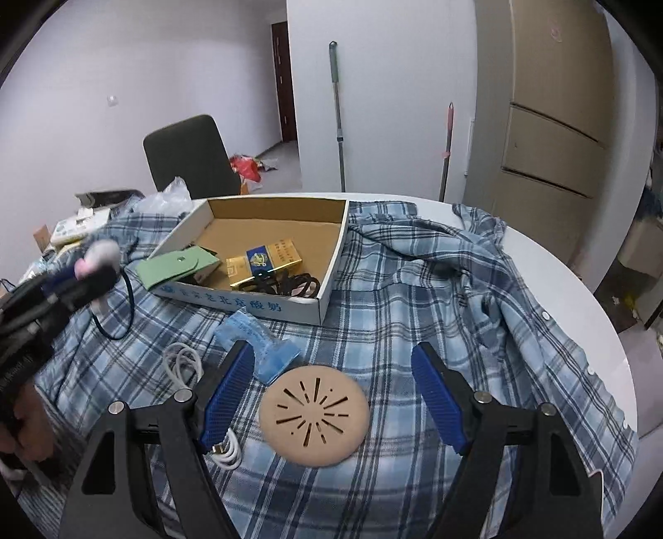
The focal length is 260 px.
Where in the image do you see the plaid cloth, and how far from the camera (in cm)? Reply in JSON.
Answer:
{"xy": [414, 299], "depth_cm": 26.2}

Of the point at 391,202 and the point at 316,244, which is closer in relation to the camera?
the point at 316,244

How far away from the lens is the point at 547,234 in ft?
2.571

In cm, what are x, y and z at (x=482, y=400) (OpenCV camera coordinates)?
(5.2, 4.2, 6.8)

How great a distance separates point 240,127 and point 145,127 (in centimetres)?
151.5

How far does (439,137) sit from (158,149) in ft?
4.426

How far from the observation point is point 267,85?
291.4 centimetres

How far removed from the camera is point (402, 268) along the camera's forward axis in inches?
11.00

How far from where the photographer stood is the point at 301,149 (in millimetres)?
1324

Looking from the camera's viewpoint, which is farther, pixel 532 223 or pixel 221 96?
pixel 221 96

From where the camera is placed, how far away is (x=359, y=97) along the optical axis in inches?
41.60

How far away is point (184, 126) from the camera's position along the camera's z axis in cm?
80.7

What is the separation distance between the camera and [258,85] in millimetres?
2713

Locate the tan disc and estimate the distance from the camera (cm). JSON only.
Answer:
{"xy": [314, 421], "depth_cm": 16.1}

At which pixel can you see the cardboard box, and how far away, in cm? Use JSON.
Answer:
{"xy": [332, 265], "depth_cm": 24.5}

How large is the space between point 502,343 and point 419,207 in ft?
0.983

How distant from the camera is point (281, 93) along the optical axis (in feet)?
10.590

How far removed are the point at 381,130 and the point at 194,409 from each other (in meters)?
1.386

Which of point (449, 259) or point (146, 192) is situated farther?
point (146, 192)

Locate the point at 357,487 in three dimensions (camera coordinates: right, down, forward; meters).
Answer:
(0.019, 0.147, 0.132)
